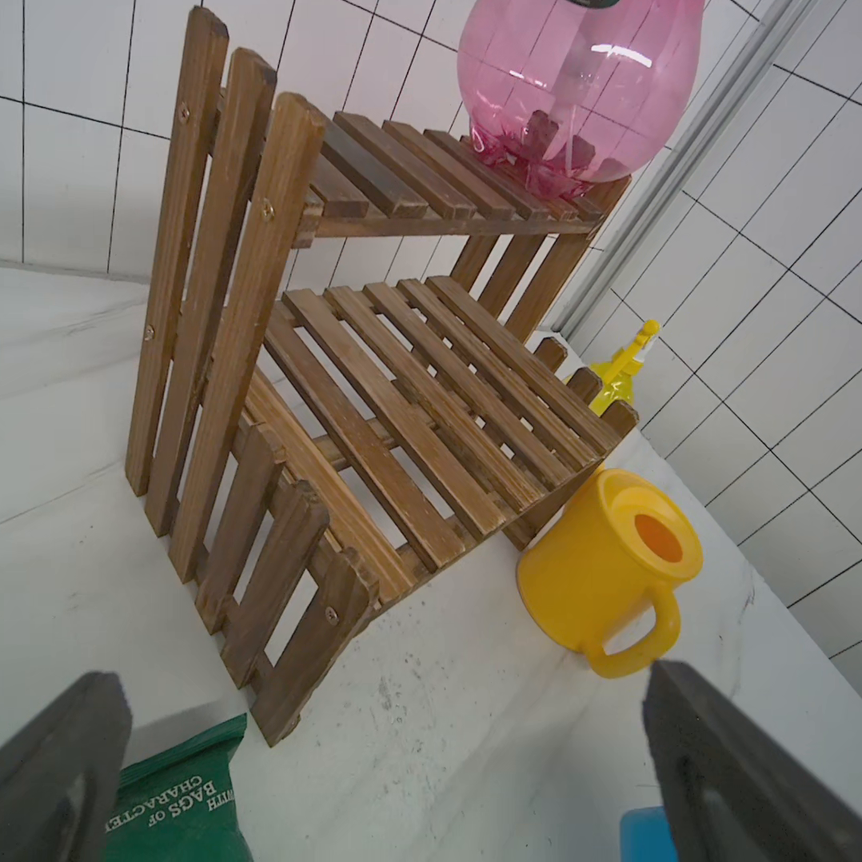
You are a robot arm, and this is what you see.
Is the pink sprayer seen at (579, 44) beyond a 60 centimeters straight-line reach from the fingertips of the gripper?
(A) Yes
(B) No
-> (B) No
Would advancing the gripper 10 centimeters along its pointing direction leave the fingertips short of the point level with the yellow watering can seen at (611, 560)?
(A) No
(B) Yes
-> (B) Yes
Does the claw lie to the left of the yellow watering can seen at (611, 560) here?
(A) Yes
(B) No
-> (A) Yes
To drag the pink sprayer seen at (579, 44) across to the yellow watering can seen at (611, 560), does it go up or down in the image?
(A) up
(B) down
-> (B) down
